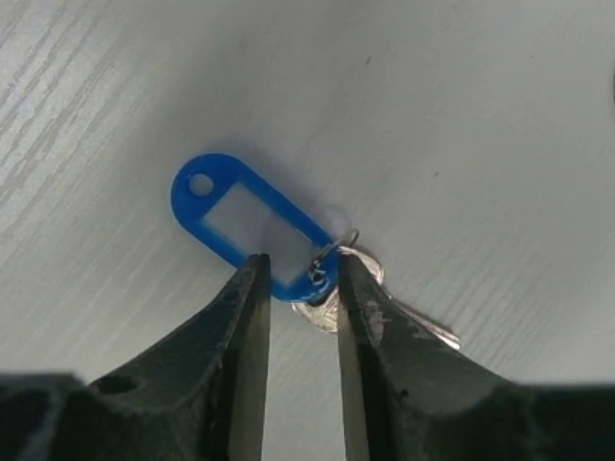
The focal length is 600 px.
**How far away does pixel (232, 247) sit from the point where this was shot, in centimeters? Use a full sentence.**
Measured from the camera, pixel (232, 247) is 15.1 centimeters away.

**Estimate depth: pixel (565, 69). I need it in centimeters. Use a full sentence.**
The estimated depth of pixel (565, 69) from the camera is 16.0 centimeters.

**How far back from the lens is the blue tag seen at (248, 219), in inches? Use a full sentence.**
The blue tag seen at (248, 219) lies at roughly 5.9 inches from the camera.

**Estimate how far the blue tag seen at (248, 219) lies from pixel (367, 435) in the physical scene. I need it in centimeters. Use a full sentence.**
Pixel (367, 435) and the blue tag seen at (248, 219) are 8.3 centimeters apart.

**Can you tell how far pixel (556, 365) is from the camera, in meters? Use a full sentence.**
Along the camera's viewing axis, pixel (556, 365) is 0.190 meters out.

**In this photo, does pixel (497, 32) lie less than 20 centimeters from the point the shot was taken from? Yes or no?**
yes

